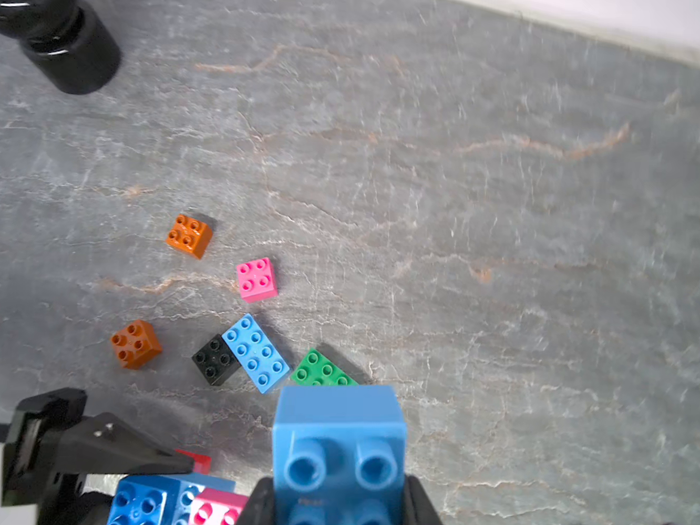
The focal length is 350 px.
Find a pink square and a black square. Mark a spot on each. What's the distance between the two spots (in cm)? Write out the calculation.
Pink square: pixel (257, 284), depth ~ 33.3 cm
Black square: pixel (215, 362), depth ~ 31.8 cm
Offset in the image plane ~ 7.5 cm
Depth offset = 33.3 - 31.8 = 1.5 cm
Total distance = sqrt(offset in the image plane**2 + depth offset**2) = sqrt(7.5**2 + 1.5**2) = 7.6 cm
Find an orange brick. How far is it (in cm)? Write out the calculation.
Pixel: (135, 342)
Edge pixels: (125, 328), (146, 361)
Apparent span = sqrt((146 - 125)**2 + (361 - 328)**2) = 39 px
True span ~ 3.5 cm
Distance from the camera = focal length * true span / apparent span = 350 * 3.5 / 39 = 31.4 cm
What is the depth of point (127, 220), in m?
0.381
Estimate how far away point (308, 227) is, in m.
0.365
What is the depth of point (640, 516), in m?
0.286
